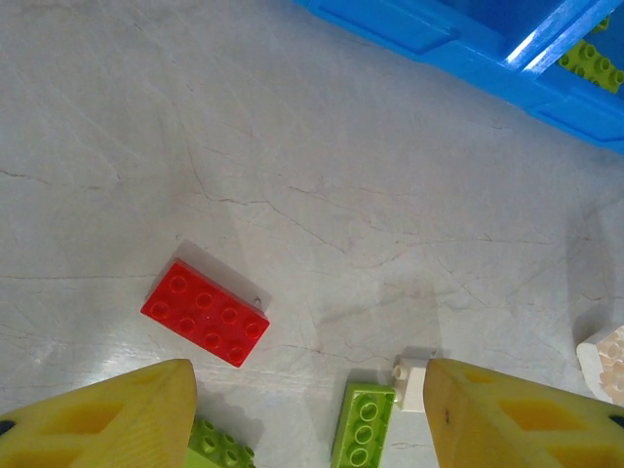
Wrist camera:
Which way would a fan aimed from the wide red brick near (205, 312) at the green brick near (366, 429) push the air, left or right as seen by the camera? Right.
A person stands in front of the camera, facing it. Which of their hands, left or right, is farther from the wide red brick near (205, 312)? Left.
